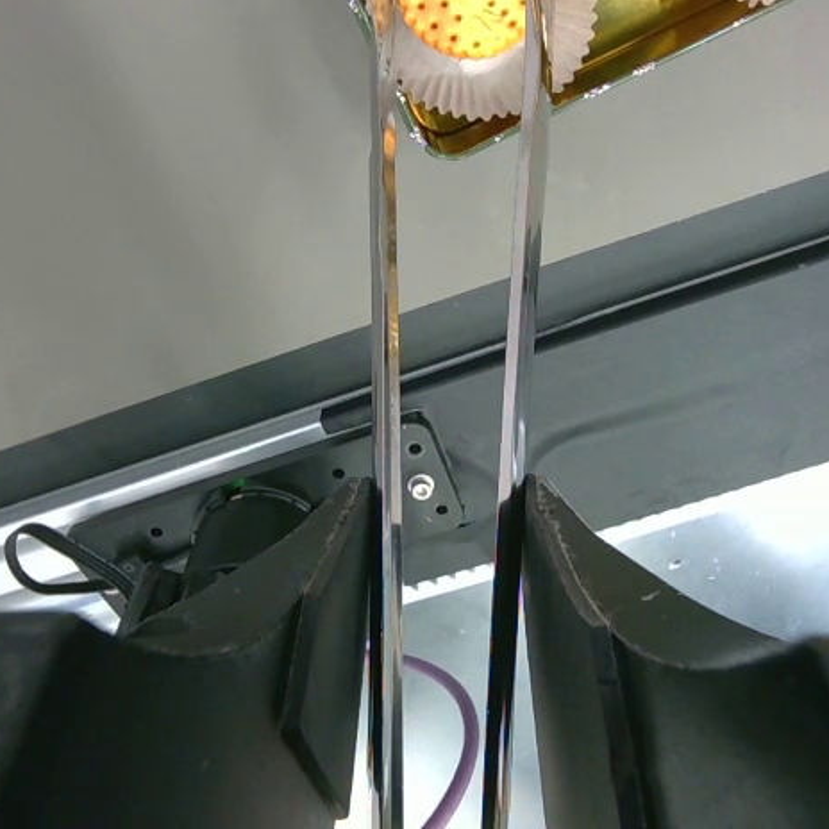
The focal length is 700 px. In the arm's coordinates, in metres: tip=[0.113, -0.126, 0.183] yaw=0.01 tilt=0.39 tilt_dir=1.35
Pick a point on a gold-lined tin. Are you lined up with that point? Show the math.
Gold-lined tin: at (653, 16)
Going straight down, the gripper lands at: (413, 254)
Gap right in the picture ~ 0.082 m
Gap up in the picture ~ 0.090 m
Picture right, in the arm's axes = (cos(yaw), sin(yaw)) = (cos(0.01), sin(0.01)) = (1.000, 0.010)
Picture up, in the arm's axes = (-sin(yaw), cos(yaw)) = (-0.010, 1.000)
Move = gap right * picture right + gap up * picture up = 0.082 * (1.000, 0.010) + 0.090 * (-0.010, 1.000) = (0.081, 0.091) m
Goal = tip + move = (0.113, -0.126) + (0.081, 0.091) = (0.194, -0.035) m
Distance to move = sqrt(0.081**2 + 0.091**2) = 0.122 m
Lined up (within 0.02 m)? 0.122 >= 0.02, so no
